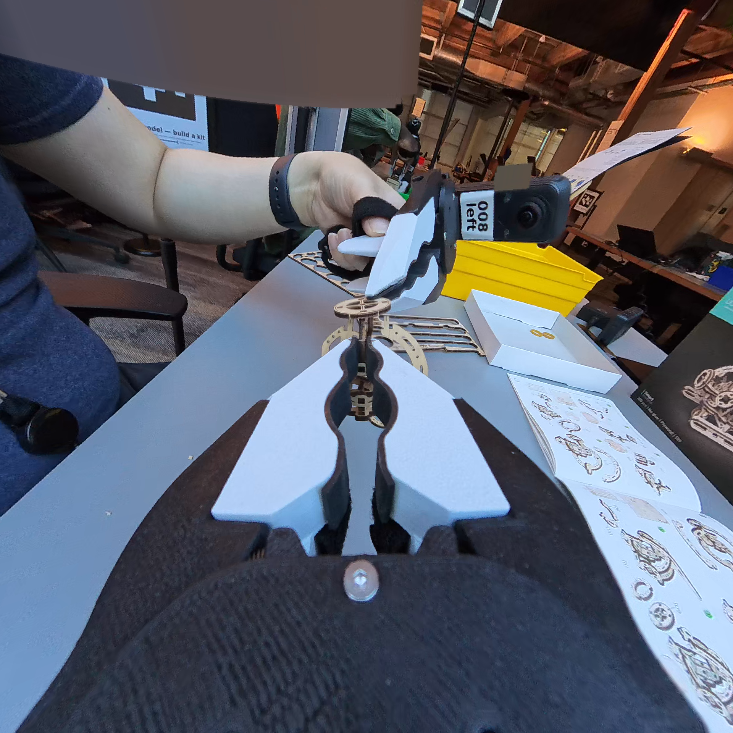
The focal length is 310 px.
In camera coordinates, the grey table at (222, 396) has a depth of 253 millimetres.
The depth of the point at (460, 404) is 93 millimetres.
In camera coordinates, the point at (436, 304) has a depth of 527 millimetres.
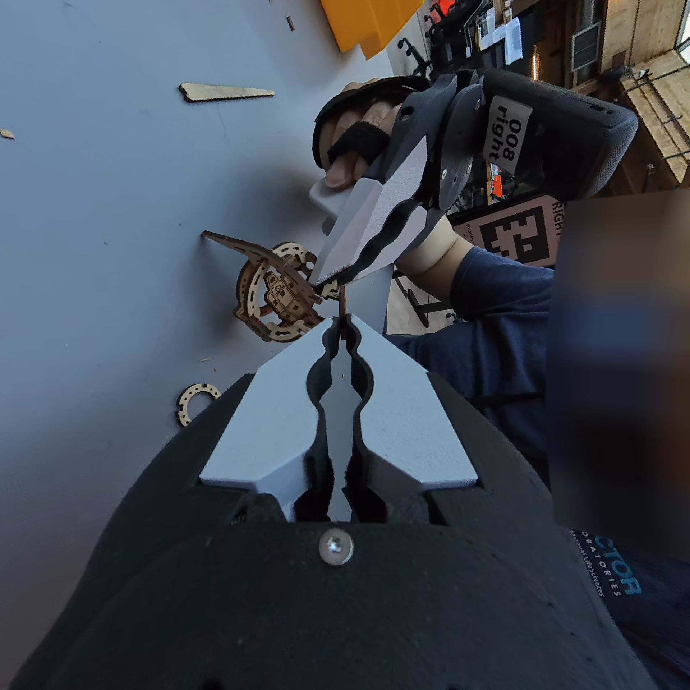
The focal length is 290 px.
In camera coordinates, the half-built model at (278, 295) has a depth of 160 millimetres.
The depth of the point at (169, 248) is 153 millimetres.
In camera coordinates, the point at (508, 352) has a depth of 375 millimetres.
